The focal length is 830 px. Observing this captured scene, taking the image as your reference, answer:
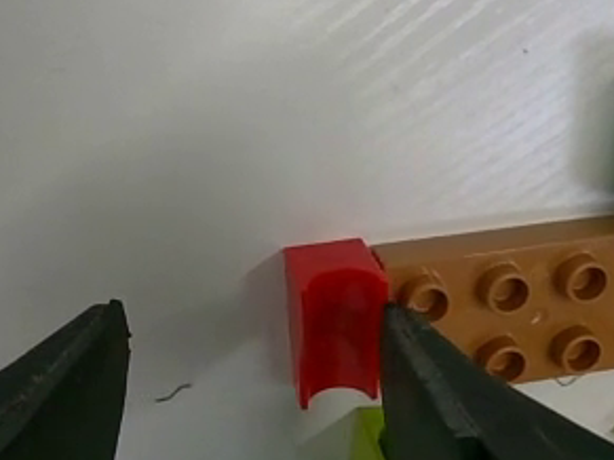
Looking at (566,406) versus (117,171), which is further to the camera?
(566,406)

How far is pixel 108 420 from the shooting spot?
0.138 m

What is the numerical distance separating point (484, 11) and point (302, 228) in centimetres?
5.2

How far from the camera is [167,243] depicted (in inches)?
6.13

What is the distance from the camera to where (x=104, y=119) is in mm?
145

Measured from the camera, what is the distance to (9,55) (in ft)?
0.453

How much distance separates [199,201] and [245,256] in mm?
14

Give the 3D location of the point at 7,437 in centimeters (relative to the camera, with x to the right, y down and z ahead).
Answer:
(-3.3, 2.3, 8.9)

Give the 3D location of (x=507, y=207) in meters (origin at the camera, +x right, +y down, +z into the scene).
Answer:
(0.040, -0.004, 0.166)

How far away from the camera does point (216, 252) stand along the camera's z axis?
0.518ft

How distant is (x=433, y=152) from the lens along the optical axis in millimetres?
159

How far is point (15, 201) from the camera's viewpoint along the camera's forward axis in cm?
14.7

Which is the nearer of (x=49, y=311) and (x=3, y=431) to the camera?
(x=3, y=431)

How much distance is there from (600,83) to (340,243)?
5.9 centimetres

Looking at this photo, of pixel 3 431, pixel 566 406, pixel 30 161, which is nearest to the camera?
pixel 3 431

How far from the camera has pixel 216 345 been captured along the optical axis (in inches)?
6.52

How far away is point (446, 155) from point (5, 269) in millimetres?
86

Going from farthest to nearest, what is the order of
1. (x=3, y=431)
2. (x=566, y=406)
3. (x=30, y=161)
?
1. (x=566, y=406)
2. (x=30, y=161)
3. (x=3, y=431)

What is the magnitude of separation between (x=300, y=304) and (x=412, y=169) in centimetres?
3.4

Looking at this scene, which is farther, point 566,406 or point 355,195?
point 566,406

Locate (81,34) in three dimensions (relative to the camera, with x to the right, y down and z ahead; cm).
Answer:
(-3.8, -3.3, 13.9)

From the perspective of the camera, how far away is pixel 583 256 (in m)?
0.161
